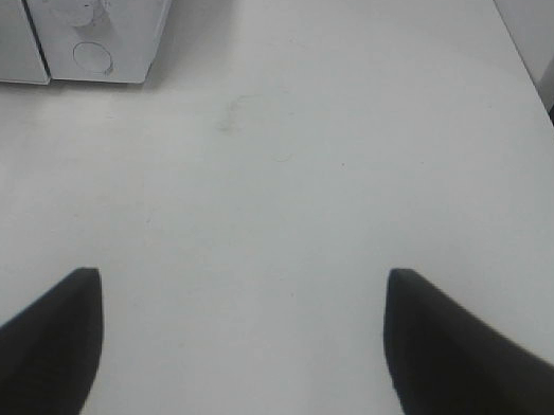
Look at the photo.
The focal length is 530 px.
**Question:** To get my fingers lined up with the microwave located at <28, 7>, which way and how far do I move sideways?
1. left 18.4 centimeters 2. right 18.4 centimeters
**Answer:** 1. left 18.4 centimeters

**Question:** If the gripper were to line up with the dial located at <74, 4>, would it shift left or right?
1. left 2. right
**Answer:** 1. left

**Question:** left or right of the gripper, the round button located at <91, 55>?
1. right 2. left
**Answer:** 2. left

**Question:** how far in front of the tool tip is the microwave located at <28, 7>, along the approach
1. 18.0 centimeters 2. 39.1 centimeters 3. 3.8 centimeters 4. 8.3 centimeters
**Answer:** 2. 39.1 centimeters

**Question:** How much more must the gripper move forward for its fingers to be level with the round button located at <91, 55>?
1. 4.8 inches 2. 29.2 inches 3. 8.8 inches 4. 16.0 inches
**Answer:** 4. 16.0 inches

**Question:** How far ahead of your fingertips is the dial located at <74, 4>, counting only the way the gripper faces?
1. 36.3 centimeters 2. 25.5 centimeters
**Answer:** 1. 36.3 centimeters

